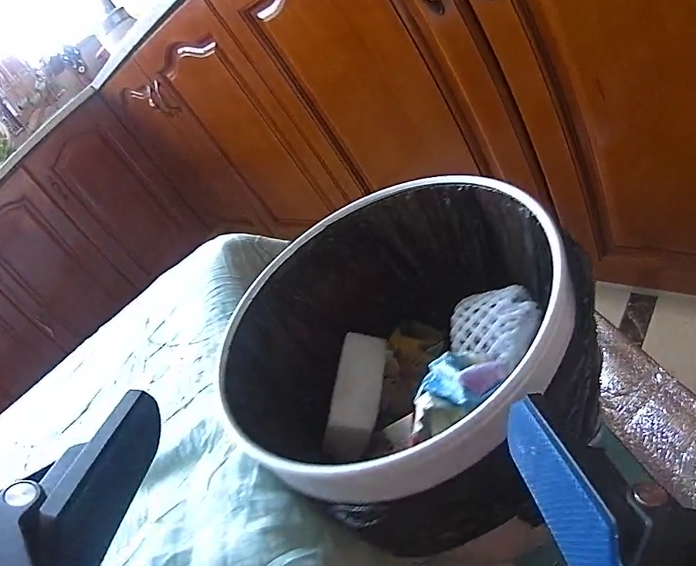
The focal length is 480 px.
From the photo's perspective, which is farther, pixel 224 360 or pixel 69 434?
pixel 69 434

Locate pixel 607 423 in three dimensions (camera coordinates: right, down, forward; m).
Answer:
(0.256, 0.140, 0.406)

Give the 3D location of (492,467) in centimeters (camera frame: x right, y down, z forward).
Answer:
(6.1, 7.7, 18.3)

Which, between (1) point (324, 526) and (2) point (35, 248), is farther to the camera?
(2) point (35, 248)

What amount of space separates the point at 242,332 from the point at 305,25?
0.552 meters

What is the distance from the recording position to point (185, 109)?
1110mm

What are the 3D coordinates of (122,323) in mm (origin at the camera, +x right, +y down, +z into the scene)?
(-251, 47, 488)

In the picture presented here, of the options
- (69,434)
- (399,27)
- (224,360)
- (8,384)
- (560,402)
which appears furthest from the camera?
(8,384)

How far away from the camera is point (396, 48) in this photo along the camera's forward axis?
59.1 cm

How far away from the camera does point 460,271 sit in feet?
1.062

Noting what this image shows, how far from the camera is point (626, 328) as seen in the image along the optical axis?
66.2cm

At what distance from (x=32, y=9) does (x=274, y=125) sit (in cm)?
182.3

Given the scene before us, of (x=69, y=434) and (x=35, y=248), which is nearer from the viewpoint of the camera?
(x=69, y=434)

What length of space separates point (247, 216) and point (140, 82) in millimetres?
524

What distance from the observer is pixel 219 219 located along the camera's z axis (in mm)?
1609

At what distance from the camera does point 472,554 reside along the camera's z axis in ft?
1.084

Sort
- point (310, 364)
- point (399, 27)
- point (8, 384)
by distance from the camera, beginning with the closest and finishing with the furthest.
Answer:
1. point (310, 364)
2. point (399, 27)
3. point (8, 384)

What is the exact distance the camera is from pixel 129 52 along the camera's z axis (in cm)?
103.1

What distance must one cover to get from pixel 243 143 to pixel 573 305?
1004 mm

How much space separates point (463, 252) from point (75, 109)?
5.068 feet

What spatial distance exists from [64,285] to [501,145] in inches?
57.14

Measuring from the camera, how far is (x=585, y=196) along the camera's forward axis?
598 mm

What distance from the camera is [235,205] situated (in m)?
1.421
